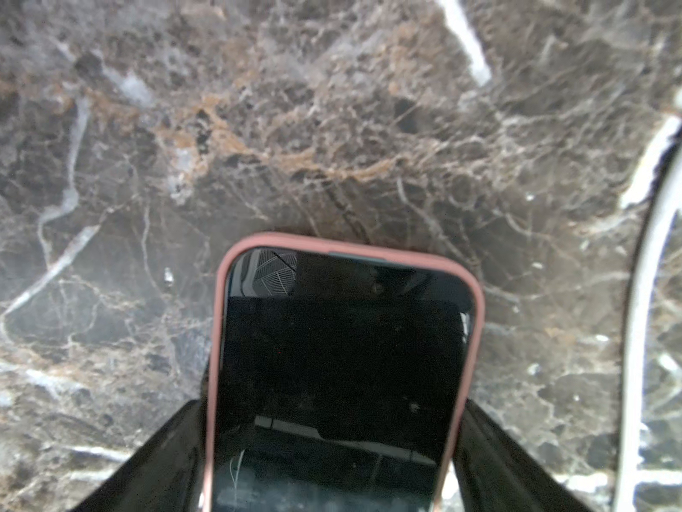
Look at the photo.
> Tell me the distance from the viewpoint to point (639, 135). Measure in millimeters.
approx. 84 millimeters
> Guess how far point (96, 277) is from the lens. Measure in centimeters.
approx. 8.6 centimeters
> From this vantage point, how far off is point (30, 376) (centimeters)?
approx. 9.2 centimeters
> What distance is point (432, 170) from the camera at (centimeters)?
approx. 8.4 centimeters
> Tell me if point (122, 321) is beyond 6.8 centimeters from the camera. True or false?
true
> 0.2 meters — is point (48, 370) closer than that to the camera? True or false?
true
